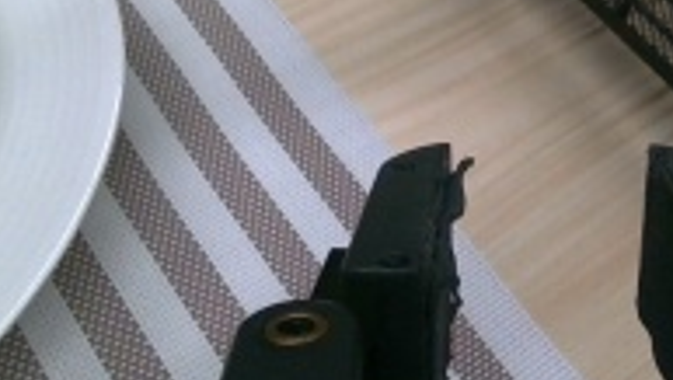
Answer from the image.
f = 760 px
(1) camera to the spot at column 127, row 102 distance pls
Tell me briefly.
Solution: From the viewpoint of this photo, the spot at column 127, row 102 is 234 millimeters away.
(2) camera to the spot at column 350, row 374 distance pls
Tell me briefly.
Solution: From the viewpoint of this photo, the spot at column 350, row 374 is 65 millimeters away.
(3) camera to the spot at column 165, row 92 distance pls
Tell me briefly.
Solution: From the viewpoint of this photo, the spot at column 165, row 92 is 235 millimeters away.
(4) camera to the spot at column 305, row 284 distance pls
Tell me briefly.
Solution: From the viewpoint of this photo, the spot at column 305, row 284 is 205 millimeters away.
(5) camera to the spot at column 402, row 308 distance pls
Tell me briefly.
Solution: From the viewpoint of this photo, the spot at column 402, row 308 is 76 millimeters away.
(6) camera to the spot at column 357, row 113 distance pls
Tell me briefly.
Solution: From the viewpoint of this photo, the spot at column 357, row 113 is 231 millimeters away.
